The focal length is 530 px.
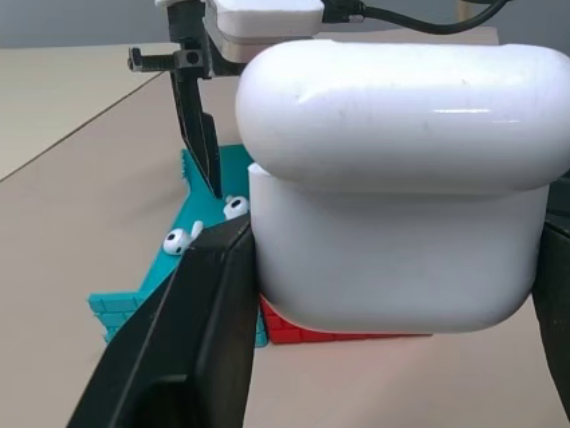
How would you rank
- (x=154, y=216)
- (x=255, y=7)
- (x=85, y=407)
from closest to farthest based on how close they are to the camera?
(x=85, y=407)
(x=255, y=7)
(x=154, y=216)

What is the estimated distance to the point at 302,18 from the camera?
230 millimetres

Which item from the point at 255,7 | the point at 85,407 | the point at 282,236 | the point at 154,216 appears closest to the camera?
the point at 85,407

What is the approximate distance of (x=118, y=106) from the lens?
527 mm

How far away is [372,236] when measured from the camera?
0.08 metres

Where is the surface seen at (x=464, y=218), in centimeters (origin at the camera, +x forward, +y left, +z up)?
(7.9, -2.8, -0.1)

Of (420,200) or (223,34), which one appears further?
(223,34)

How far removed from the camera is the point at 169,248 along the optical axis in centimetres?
28.7

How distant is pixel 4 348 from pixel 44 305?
0.03 m

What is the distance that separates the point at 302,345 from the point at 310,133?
0.17 m

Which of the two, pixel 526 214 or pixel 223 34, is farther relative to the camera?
pixel 223 34

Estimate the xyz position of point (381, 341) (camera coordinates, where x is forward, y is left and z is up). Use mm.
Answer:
(221, -41, -54)

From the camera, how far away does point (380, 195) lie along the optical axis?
8.0 centimetres

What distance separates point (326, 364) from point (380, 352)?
0.075ft

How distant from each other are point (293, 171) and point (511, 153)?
3.0 centimetres

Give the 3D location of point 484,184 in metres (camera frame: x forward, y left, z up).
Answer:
(0.071, -0.028, 0.004)

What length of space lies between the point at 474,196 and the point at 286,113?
0.03 metres

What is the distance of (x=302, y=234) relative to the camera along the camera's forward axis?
8.4 centimetres

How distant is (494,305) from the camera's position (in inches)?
3.26

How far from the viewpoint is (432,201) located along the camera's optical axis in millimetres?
79

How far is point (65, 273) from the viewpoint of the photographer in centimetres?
29.6

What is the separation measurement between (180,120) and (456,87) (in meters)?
0.26

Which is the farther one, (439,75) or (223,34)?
(223,34)
